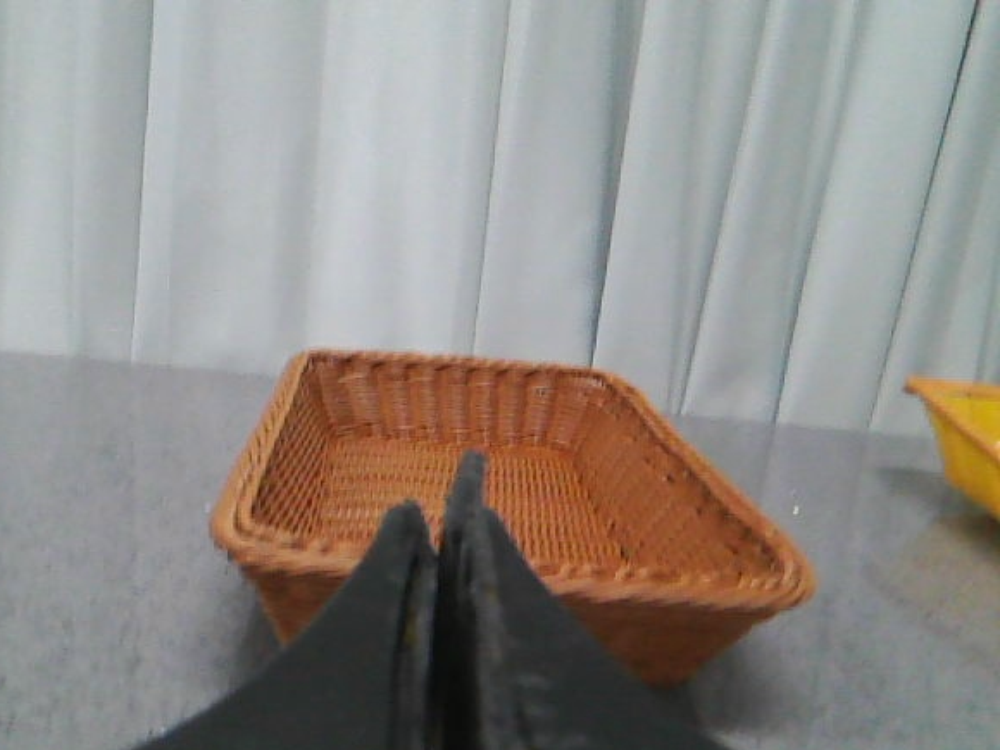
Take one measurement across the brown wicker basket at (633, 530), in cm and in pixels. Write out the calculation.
Real size ≈ 24.2 cm
Edge pixels: (229, 479), (794, 547)
Size in the image = √((794 - 229)² + (547 - 479)²) = 569 px
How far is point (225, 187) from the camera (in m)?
0.75
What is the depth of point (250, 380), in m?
0.79
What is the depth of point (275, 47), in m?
0.73
